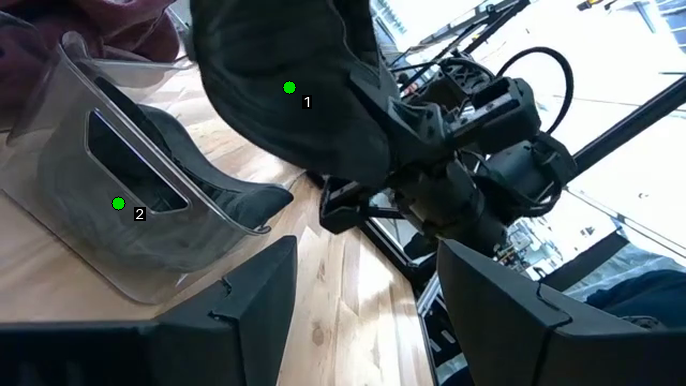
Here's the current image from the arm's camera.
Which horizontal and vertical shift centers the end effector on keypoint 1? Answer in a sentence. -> Correction is 1.7 inches left and 1.8 inches up.
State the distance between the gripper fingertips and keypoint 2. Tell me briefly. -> 7.4 inches away.
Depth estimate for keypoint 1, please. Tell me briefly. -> Depth: 8.1 inches.
